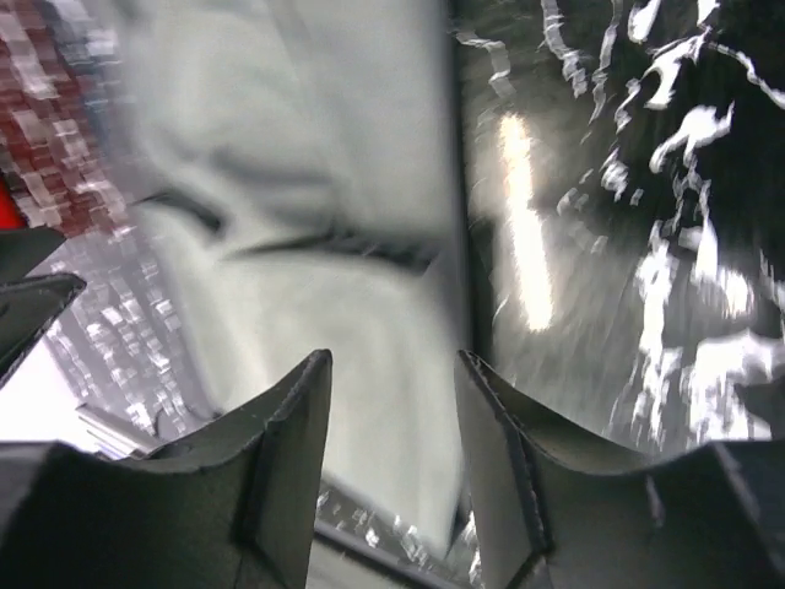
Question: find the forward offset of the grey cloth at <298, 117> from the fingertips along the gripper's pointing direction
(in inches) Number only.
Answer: 5.3

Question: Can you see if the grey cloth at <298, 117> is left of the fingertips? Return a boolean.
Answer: True

